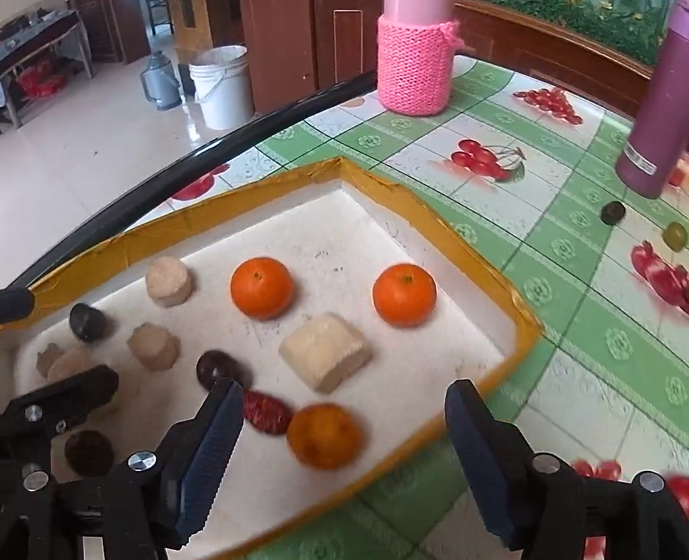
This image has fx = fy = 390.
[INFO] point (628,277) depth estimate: 0.243 m.
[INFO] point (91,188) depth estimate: 1.567 m.
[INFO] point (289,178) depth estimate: 0.258 m.
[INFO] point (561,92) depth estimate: 0.405 m.
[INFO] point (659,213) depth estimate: 0.293 m.
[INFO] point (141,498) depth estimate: 0.062 m.
